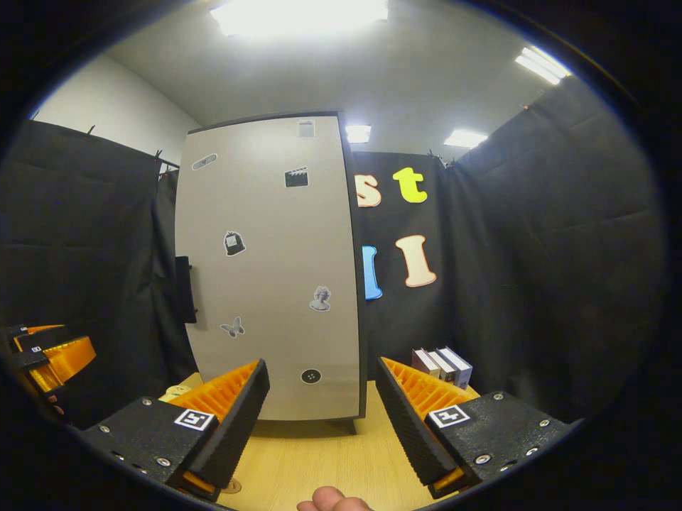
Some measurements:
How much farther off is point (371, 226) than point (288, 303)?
~28 in
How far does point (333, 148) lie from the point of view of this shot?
~14 in
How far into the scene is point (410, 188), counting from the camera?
~47 in
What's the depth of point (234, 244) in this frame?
~13 in
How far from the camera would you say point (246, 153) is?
~14 in
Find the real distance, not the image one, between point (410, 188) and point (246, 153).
~41 in
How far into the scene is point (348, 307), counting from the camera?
~14 in
